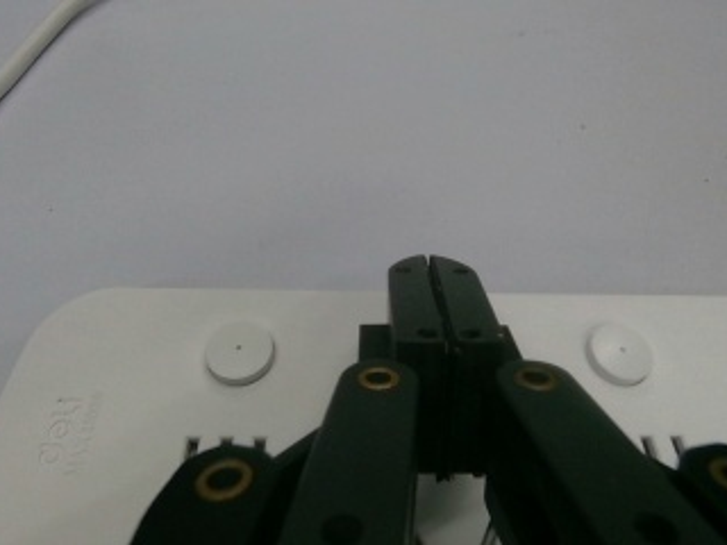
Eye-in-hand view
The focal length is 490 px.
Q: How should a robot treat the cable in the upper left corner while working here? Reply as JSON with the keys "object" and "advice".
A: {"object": "white cable", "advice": "Avoid snagging, pinching or pulling it."}
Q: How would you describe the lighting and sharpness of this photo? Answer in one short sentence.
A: The lighting is dim and the picture is slightly soft and grainy.
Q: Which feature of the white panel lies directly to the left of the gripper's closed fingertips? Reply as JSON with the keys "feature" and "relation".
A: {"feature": "round white disc", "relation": "left of the gripper fingertips"}
Q: What depth does the camera see the spot near 123,375 at?
A: 102 millimeters
